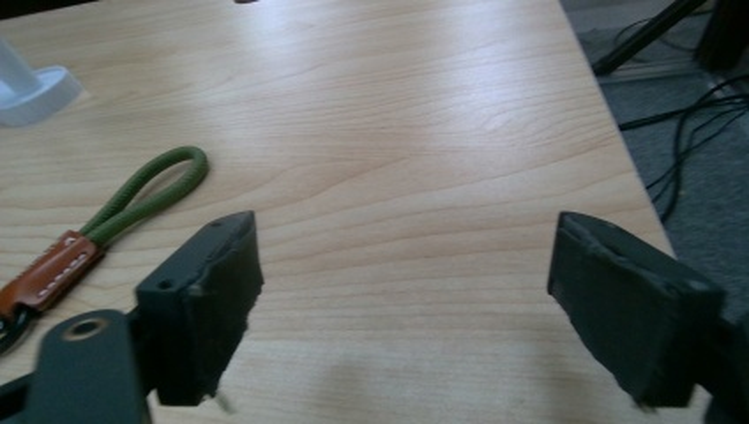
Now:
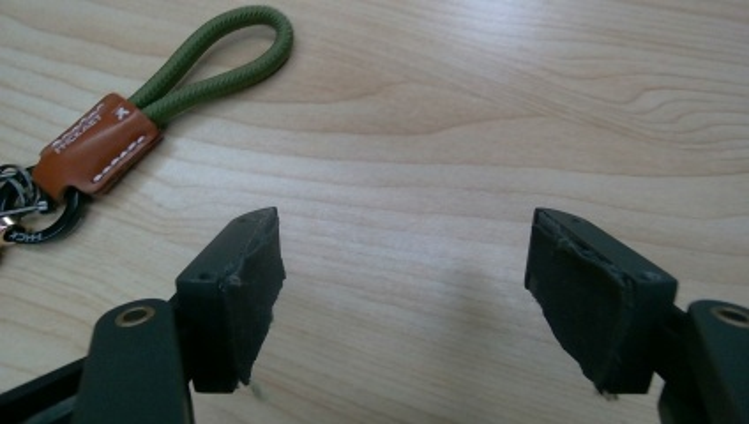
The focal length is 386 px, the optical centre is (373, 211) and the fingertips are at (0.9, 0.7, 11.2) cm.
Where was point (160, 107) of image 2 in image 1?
[100, 230]
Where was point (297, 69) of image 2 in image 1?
[212, 182]
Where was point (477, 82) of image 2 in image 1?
[351, 150]
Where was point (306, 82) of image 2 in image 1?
[218, 188]
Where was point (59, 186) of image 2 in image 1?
[9, 304]
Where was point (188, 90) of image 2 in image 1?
[122, 214]
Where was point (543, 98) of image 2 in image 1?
[405, 145]
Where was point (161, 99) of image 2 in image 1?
[101, 225]
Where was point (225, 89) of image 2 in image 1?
[152, 207]
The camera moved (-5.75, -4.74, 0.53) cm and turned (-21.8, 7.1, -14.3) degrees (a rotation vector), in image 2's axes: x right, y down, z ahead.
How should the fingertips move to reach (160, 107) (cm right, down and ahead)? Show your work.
In image 1: (100, 230)
Lens distortion: small
Corrected for the turn = (100, 230) rotated by (21.8, -7.1, 14.3) degrees = (13, -20)
Parallax in x = 13 - 160 = -147 px
Pixels from centre = 13 - 373 = -360 px
Depth = (focal length * move right - pixels from centre * move ahead) / parallax = (386 * (-5.75) - (-360) * 0.53) / (-147) = (-2219.5 - (-190.8)) / (-147) = -2028.7 / (-147) = 13.8 cm
Right of the camera = (x - centre x) * depth / focal length = (160 - 373) * 13.8 / 386 = -7.6 cm
Down from the camera = (y - centre y) * depth / focal length = (107 - 211) * 13.8 / 386 = -3.7 cm
Offset = (right, down, depth) - fingertips = (-7.6, -3.7, 13.8) - (0.9, 0.7, 11.2) = (-8.5, -4.4, 2.6) cm
Would the fingertips close on that exact spot? no
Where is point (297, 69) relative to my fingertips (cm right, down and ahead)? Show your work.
In image 1: (212, 182)
Lens distortion: small
Corrected for the turn = (212, 182) rotated by (21.8, -7.1, 14.3) degrees = (161, -41)
Parallax in x = 161 - 297 = -136 px
Pixels from centre = 161 - 373 = -212 px
Depth = (focal length * move right - pixels from centre * move ahead) / parallax = (386 * (-5.75) - (-212) * 0.53) / (-136) = (-2219.5 - (-112.36)) / (-136) = -2107.14 / (-136) = 15.5 cm
Right of the camera = (x - centre x) * depth / focal length = (297 - 373) * 15.5 / 386 = -3.1 cm
Down from the camera = (y - centre y) * depth / focal length = (69 - 211) * 15.5 / 386 = -5.7 cm
Offset = (right, down, depth) - fingertips = (-3.1, -5.7, 15.5) - (0.9, 0.7, 11.2) = (-4.0, -6.4, 4.3) cm
Would the fingertips close on that exact spot? no
